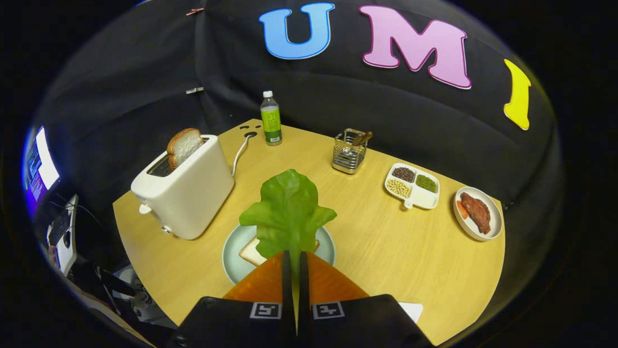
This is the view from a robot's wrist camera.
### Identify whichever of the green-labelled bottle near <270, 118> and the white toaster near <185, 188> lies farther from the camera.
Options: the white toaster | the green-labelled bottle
the green-labelled bottle

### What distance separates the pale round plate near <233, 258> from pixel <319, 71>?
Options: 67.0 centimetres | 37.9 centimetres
67.0 centimetres

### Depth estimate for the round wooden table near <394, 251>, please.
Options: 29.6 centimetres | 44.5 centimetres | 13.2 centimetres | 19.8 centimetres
29.6 centimetres

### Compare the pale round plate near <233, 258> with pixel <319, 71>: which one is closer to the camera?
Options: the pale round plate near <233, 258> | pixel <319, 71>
the pale round plate near <233, 258>

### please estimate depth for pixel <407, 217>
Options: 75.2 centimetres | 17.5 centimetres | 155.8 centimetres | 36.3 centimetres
36.3 centimetres

